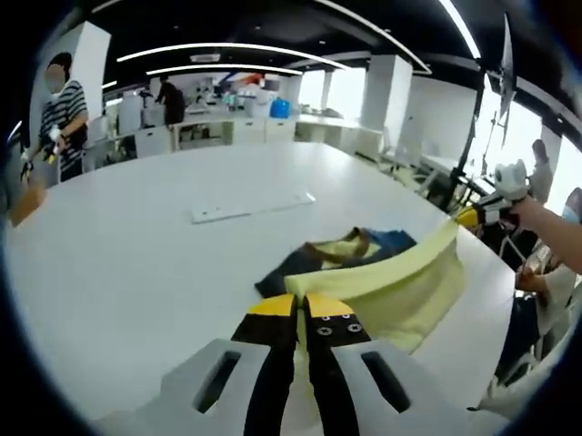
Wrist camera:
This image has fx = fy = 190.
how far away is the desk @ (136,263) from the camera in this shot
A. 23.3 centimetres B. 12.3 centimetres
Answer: A
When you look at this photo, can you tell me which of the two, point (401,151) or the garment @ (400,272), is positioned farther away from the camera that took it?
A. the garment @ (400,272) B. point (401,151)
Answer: B
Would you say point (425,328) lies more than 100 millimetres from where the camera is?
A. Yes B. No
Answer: A
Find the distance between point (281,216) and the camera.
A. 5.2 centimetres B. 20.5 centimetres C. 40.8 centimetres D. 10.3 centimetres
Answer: C
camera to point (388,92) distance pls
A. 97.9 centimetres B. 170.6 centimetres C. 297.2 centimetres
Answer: C
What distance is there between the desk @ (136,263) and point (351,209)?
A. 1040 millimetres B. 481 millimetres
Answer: B
